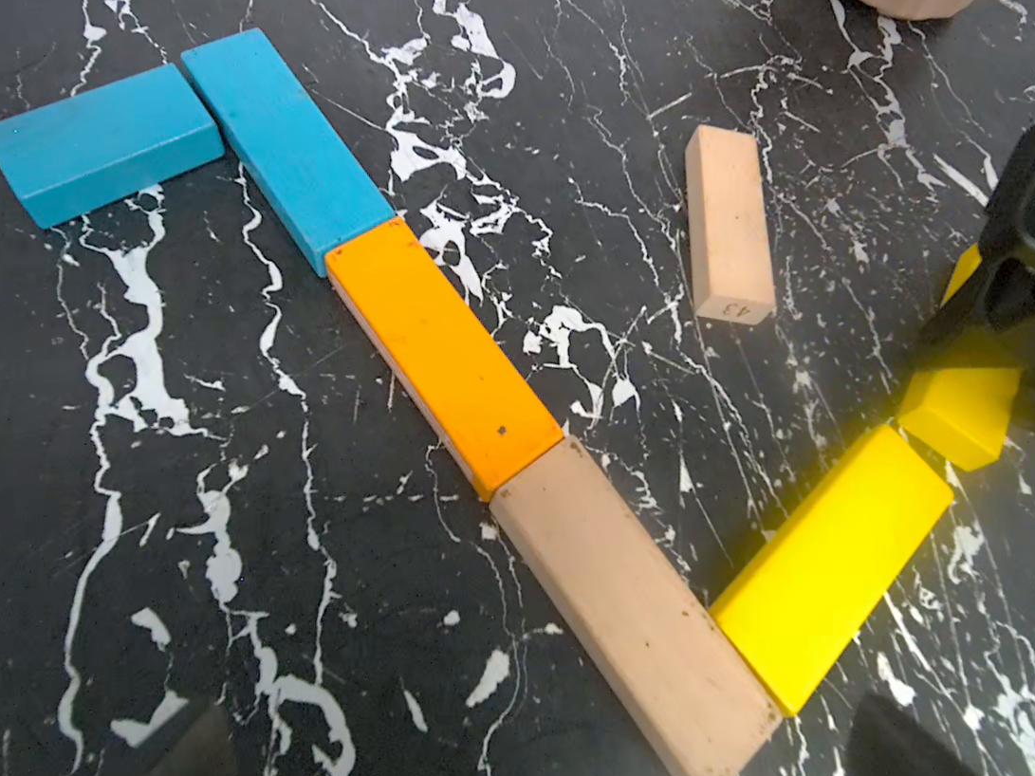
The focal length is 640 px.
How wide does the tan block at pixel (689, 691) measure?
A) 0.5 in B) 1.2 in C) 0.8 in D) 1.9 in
B

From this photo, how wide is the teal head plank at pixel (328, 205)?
1.2 in

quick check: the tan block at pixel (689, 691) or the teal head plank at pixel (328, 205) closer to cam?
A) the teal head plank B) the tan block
B

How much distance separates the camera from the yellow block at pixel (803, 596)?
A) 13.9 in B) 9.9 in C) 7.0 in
C

